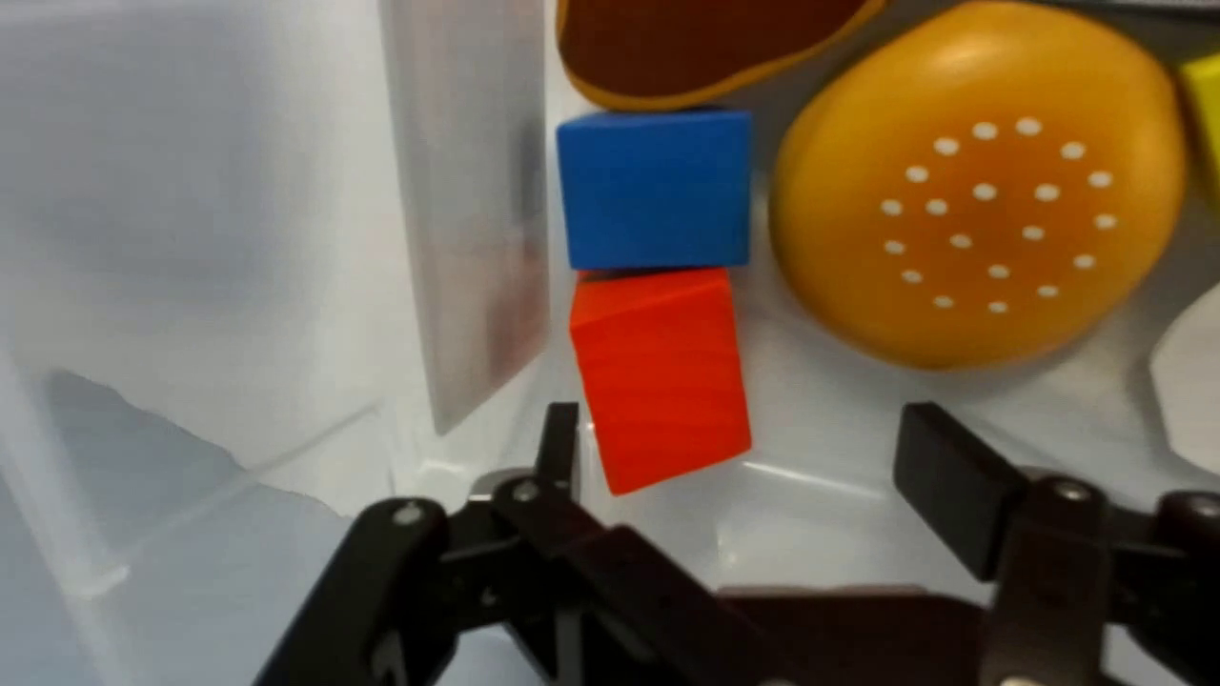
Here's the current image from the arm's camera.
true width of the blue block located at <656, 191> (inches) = 1.5
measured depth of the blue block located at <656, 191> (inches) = 5.4
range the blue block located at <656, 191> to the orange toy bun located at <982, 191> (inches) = 2.3
